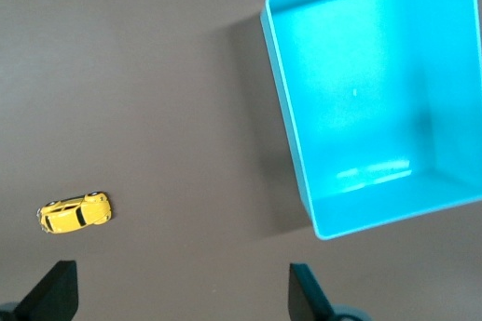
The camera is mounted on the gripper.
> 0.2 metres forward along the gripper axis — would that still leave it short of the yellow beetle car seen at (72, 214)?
Yes.
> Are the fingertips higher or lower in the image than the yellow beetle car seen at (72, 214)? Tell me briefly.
The fingertips are lower in the image.
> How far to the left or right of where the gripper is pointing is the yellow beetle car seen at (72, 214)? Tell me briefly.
Roughly 0.192 metres to the left.
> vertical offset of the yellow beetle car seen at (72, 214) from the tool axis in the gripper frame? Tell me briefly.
Move 0.096 metres down.
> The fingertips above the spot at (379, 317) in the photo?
Yes.
